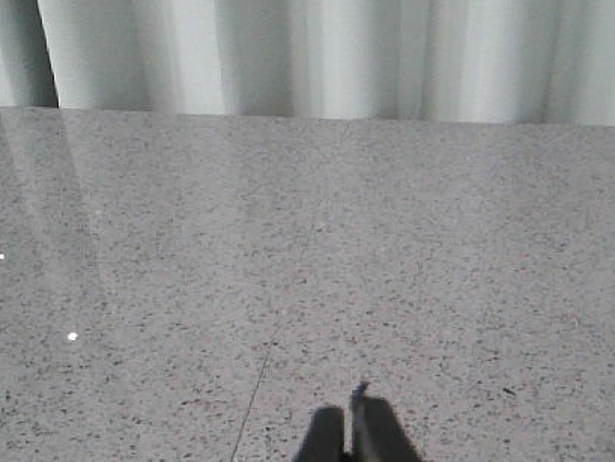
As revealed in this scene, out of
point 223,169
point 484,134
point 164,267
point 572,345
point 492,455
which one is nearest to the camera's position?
point 492,455

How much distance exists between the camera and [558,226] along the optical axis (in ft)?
1.607

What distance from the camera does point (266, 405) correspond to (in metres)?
0.350

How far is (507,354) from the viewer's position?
1.225 feet

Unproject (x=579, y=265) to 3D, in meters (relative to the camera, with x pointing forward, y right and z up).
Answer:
(0.444, 0.167, -0.021)

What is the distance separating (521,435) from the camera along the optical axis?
1.058 feet

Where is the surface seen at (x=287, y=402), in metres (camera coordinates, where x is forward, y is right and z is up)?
(0.352, -0.009, -0.082)

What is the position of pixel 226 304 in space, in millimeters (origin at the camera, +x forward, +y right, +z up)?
(429, -47, -43)

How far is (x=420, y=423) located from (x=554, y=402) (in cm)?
6.5

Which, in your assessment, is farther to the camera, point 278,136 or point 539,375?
point 278,136

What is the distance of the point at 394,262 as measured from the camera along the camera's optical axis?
0.460m

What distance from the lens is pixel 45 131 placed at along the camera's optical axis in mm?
701

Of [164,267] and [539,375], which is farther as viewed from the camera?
[164,267]

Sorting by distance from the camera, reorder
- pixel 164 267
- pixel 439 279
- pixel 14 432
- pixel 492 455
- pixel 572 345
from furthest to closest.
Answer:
pixel 164 267 > pixel 439 279 > pixel 572 345 > pixel 14 432 > pixel 492 455

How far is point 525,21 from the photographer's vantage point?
0.629 metres

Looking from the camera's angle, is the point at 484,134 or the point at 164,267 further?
the point at 484,134

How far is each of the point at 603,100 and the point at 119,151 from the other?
431 mm

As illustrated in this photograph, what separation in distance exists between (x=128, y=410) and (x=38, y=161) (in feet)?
1.125

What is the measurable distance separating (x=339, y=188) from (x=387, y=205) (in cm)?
4.7

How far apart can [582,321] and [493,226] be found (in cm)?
11.5

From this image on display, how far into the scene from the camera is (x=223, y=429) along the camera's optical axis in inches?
13.30

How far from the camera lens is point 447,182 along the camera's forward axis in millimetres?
558

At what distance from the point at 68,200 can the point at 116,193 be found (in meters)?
0.035
